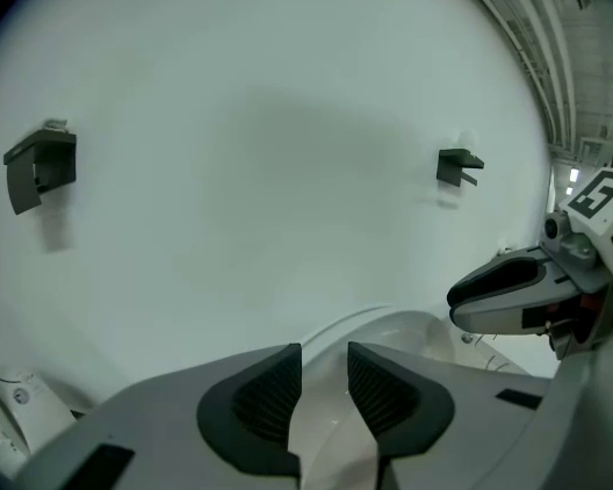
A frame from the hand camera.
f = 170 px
pixel (428, 364) camera depth - 2 inches
viewer distance to pixel (339, 309) - 20 inches
depth at pixel (230, 138) - 12 inches
